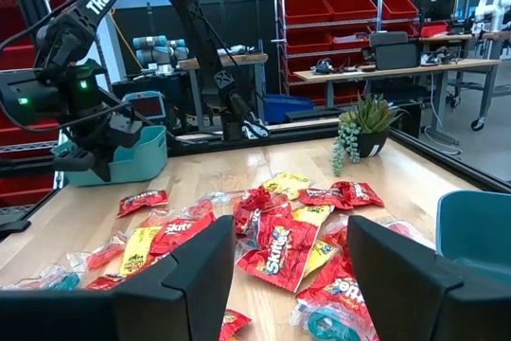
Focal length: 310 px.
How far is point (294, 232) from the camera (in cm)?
34.9
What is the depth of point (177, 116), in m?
2.704
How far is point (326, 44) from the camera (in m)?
2.820
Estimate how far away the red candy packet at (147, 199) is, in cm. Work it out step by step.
True span: about 7.7 cm
Edges: (119, 208), (166, 194)
Apparent span = sqrt((166 - 119)^2 + (208 - 194)^2) = 49 px
Depth = focal length * true span / apparent span = 310 * 7.7 / 49 = 48.7 cm
